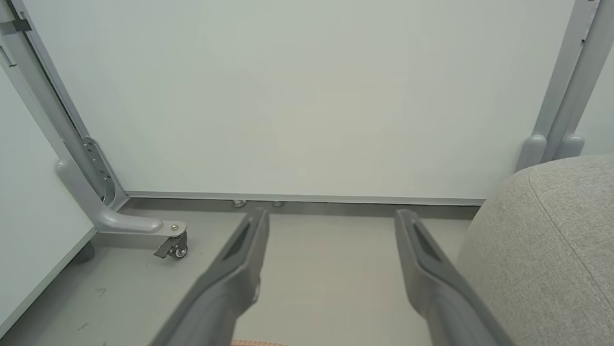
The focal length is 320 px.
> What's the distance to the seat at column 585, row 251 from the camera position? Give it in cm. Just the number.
24.1
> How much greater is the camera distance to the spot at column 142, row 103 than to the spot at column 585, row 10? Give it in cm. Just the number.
21.7
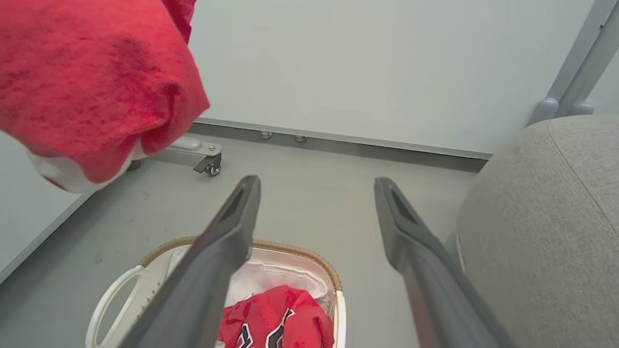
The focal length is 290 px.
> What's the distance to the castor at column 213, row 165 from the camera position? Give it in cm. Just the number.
73.4
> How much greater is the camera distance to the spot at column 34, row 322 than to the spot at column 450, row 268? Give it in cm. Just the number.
42.5
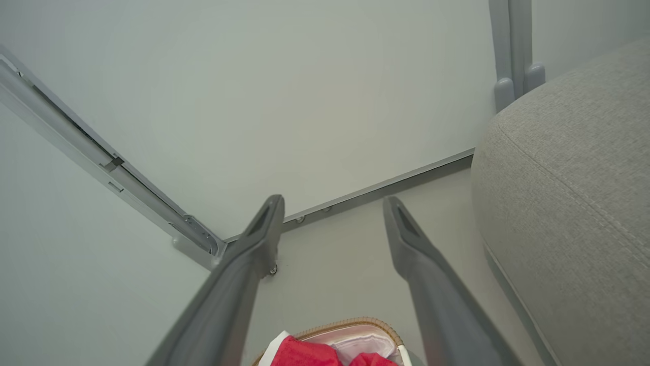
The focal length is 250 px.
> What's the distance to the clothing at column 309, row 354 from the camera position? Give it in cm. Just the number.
39.3
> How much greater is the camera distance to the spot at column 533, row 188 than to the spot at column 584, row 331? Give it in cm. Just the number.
4.9
